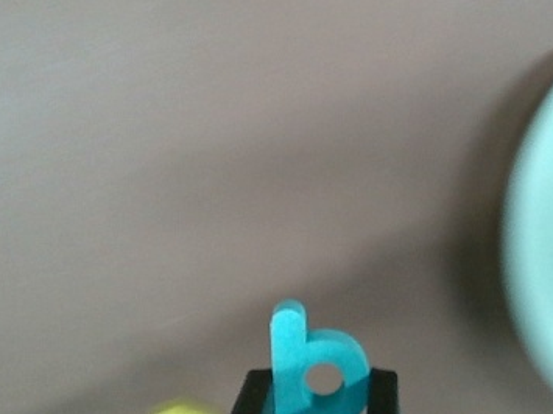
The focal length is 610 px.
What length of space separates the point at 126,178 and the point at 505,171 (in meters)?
0.157

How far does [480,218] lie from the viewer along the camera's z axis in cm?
25.6

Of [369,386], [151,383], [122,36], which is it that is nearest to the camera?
[369,386]

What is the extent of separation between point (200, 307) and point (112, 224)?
0.154 ft

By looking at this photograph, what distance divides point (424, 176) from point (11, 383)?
7.15 inches

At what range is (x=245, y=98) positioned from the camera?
0.240m

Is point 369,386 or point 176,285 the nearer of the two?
point 369,386

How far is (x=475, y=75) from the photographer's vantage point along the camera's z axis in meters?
0.247

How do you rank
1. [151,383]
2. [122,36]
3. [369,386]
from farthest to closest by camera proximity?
[151,383] → [122,36] → [369,386]

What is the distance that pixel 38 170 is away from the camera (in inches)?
9.32

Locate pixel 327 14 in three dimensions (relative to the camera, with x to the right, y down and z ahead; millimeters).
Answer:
(21, -77, 238)

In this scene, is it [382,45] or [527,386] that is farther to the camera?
[527,386]

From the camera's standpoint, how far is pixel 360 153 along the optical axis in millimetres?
247

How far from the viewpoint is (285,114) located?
242mm

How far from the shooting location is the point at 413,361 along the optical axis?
0.263m

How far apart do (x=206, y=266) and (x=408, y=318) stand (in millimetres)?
89

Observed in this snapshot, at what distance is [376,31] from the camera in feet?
0.789

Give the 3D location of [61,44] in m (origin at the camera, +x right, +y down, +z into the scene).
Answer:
(-0.078, -0.060, 0.231)

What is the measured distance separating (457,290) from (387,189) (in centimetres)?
5.6

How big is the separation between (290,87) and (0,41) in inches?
4.14

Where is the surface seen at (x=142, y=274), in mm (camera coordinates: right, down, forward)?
(-51, 26, 246)

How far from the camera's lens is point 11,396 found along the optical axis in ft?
0.814
